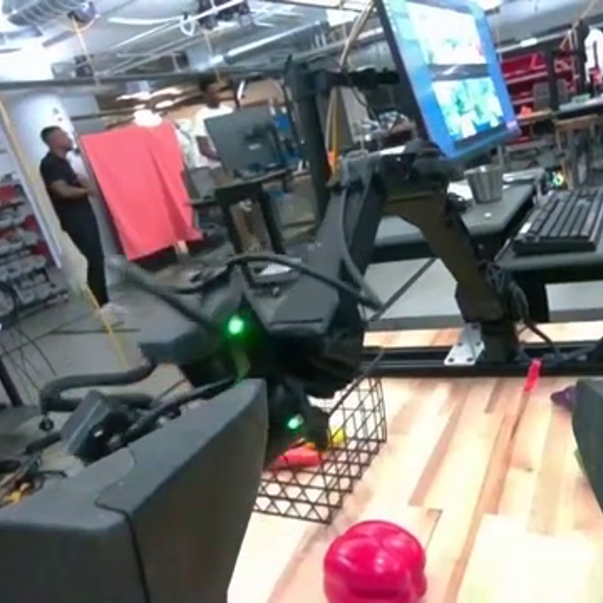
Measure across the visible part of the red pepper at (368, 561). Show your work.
Physical size ≈ 8.5 cm
Edges: (324, 561), (424, 561)
Size in the image = 424 − 324 = 100 px
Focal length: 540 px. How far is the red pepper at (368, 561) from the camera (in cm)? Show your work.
Distance from the camera = focal length × physical size ÷ size in the image = 540 × 8.5 ÷ 100 = 45.9 cm
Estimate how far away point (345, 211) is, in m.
0.48
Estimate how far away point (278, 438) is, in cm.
36.8
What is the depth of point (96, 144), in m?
5.64
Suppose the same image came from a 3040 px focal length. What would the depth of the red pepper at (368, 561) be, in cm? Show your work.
Distance from the camera = focal length × physical size ÷ size in the image = 3040 × 8.5 ÷ 100 = 258.4 cm
